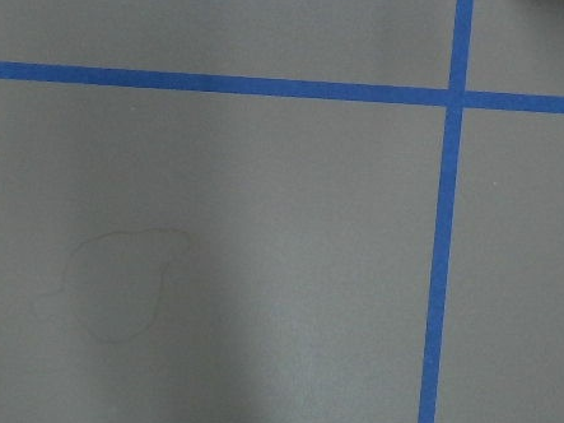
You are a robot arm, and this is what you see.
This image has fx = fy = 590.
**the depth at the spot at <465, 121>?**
~0.351 m

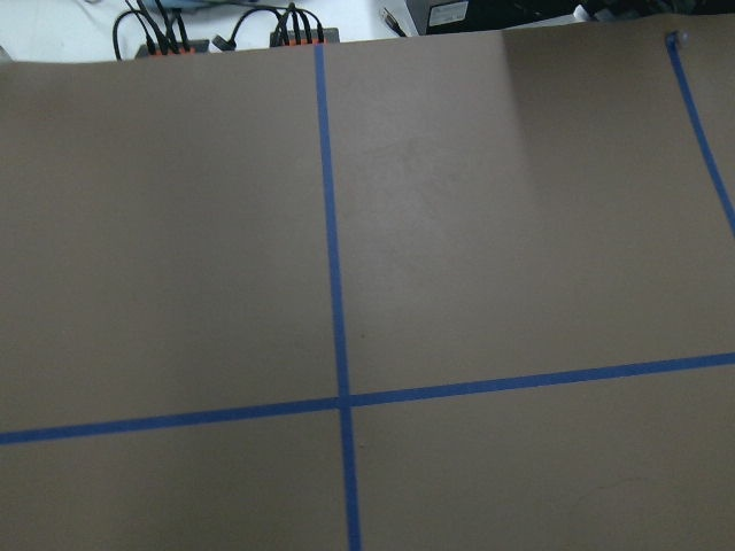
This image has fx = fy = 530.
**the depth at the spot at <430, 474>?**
~0.442 m

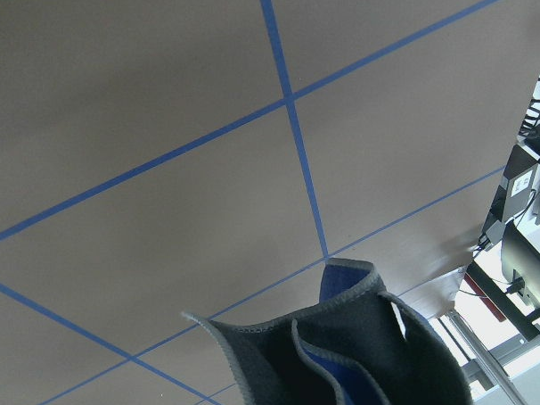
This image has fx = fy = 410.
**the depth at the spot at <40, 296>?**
~0.529 m

